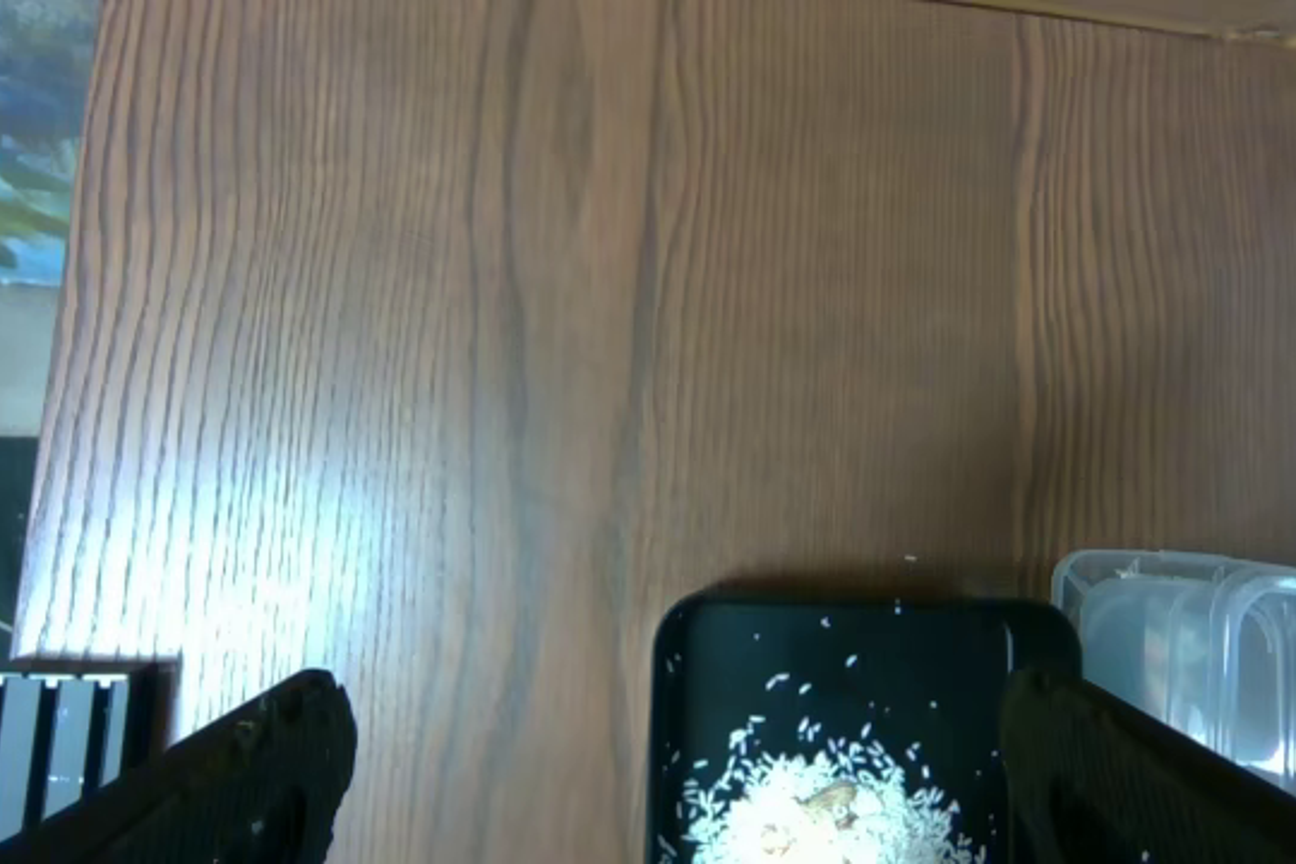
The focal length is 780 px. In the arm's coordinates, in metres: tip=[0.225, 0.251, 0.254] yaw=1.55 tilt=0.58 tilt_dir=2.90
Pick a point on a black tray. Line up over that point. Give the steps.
Black tray: at (939, 651)
Going straight down, the gripper lands at: (586, 570)
Error right in the picture ~ 0.168 m
Error up in the picture ~ -0.038 m
Picture right, in the arm's axes = (cos(yaw), sin(yaw)) = (cos(1.55), sin(1.55)) = (0.021, 1.000)
Picture up, in the arm's axes = (-sin(yaw), cos(yaw)) = (-1.000, 0.021)
Move = error right * picture right + error up * picture up = 0.168 * (0.021, 1.000) + (-0.038) * (-1.000, 0.021) = (0.042, 0.167) m
New position = tip + move = (0.225, 0.251) + (0.042, 0.167) = (0.267, 0.418) m
Distance to move = sqrt(0.042**2 + 0.167**2) = 0.172 m
Lined up before the move (within 0.02 m)? 0.172 >= 0.02, so no
